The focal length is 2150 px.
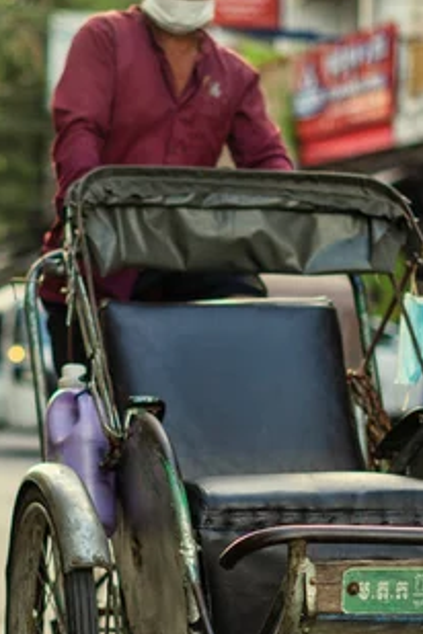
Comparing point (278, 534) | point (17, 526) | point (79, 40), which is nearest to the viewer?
point (278, 534)

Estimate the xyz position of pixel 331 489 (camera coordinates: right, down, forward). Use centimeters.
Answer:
(24, 34, 429)

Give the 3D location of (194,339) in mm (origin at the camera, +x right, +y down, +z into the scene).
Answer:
(-40, 52, 4970)

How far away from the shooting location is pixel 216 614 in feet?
14.0

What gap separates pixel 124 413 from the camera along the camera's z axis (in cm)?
490

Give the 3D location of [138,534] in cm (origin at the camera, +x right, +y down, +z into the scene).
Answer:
(-16, 47, 459)

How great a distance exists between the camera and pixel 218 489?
4.26 metres

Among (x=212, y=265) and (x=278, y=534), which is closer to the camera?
(x=278, y=534)

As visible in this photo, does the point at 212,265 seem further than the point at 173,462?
Yes

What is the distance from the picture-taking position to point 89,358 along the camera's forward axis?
4.92 m

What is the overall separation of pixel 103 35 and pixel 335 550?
6.39ft

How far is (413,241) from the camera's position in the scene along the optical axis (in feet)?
17.0

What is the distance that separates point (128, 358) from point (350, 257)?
64 centimetres

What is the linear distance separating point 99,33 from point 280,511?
6.04ft

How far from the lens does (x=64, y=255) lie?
195 inches

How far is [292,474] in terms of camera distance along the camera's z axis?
14.7ft

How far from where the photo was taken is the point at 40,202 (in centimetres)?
4156

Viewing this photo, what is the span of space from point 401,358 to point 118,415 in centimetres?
79

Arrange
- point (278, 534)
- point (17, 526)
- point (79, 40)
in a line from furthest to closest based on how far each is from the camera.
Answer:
point (79, 40), point (17, 526), point (278, 534)

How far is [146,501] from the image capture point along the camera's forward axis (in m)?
4.50

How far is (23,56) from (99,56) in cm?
3656

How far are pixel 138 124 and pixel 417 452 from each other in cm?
137

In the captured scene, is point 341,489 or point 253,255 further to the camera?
point 253,255
